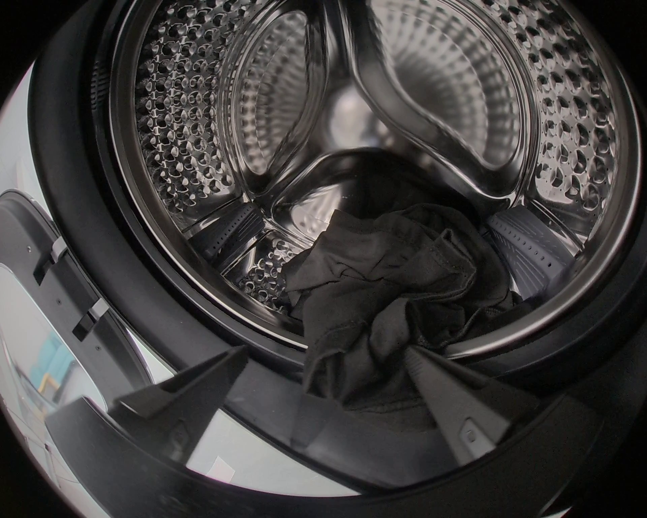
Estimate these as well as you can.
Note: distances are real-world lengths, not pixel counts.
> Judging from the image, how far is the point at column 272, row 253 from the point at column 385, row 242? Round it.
approximately 25 centimeters
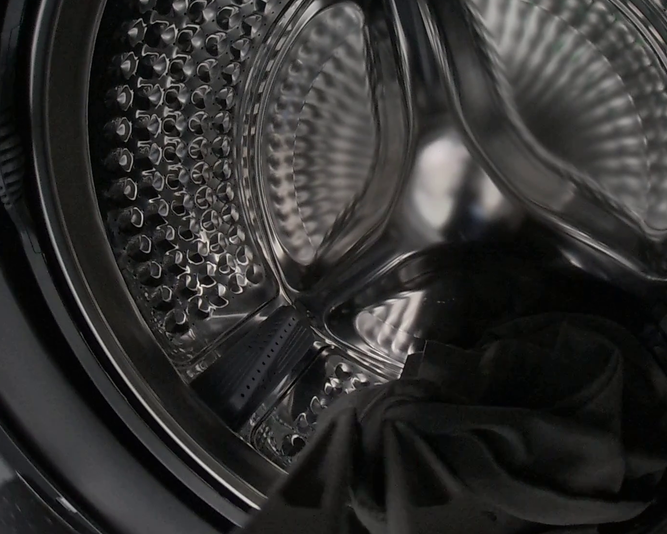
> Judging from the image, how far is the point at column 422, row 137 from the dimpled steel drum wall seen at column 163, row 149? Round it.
approximately 23 centimeters
